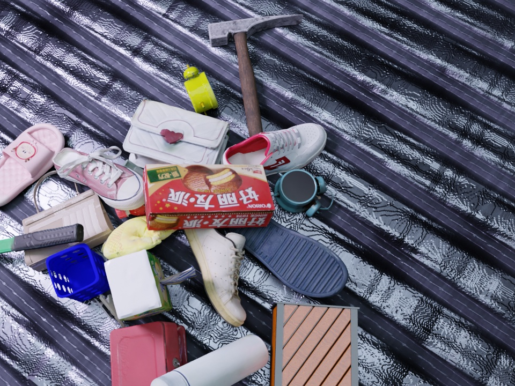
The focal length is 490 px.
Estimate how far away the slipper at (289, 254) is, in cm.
96.5
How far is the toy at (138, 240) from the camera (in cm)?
95.3
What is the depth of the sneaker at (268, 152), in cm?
101.1
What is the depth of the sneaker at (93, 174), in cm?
99.3
